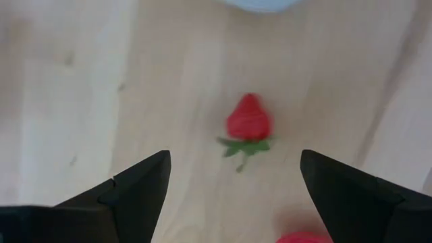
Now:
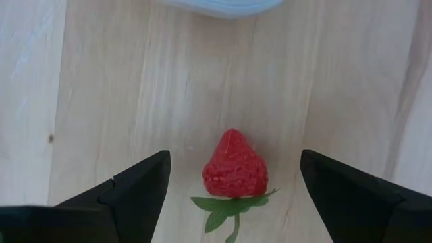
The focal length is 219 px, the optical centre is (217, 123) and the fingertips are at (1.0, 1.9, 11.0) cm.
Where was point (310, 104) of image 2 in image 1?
[311, 81]
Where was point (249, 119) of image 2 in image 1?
[263, 88]
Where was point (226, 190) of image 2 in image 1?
[240, 134]
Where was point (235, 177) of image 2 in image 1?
[247, 126]
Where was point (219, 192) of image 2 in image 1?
[235, 135]
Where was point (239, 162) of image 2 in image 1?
[251, 116]
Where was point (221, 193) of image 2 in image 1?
[236, 135]
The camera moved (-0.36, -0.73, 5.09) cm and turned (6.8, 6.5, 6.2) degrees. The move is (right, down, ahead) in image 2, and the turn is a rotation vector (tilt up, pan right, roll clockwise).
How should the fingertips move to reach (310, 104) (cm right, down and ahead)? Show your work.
In image 1: (311, 81)
Lens distortion: small
Without the rotation = (311, 81) rotated by (-6.8, -6.5, -6.2) degrees = (278, 101)
Shift in x = 278 − 310 = -32 px
Pixels from centre = 278 − 217 = 61 px
Depth = (focal length × move right − pixels from centre × move ahead) / shift = (219 × (-0.36) − 61 × 5.09) / (-32) = (-78.84 − 310.49) / (-32) = -389.33 / (-32) = 12.2 cm
Right of the camera = (x − centre x) × depth / focal length = (310 − 217) × 12.2 / 219 = 5.2 cm
Down from the camera = (y − centre y) × depth / focal length = (104 − 123) × 12.2 / 219 = -1.1 cm
Offset = (right, down, depth) − fingertips = (5.2, -1.1, 12.2) − (1.0, 1.9, 11.0) = (4.2, -3.0, 1.2) cm
Between the fingers? no
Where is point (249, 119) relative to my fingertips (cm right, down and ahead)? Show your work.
In image 1: (263, 88)
Lens distortion: small
Without the rotation = (263, 88) rotated by (-6.8, -6.5, -6.2) degrees = (235, 111)
Shift in x = 235 − 249 = -14 px
Pixels from centre = 235 − 217 = 18 px
Depth = (focal length × move right − pixels from centre × move ahead) / shift = (219 × (-0.36) − 18 × 5.09) / (-14) = (-78.84 − 91.62) / (-14) = -170.46 / (-14) = 12.2 cm
Right of the camera = (x − centre x) × depth / focal length = (249 − 217) × 12.2 / 219 = 1.8 cm
Down from the camera = (y − centre y) × depth / focal length = (119 − 123) × 12.2 / 219 = -0.2 cm
Offset = (right, down, depth) − fingertips = (1.8, -0.2, 12.2) − (1.0, 1.9, 11.0) = (0.8, -2.1, 1.2) cm
Between the fingers? no
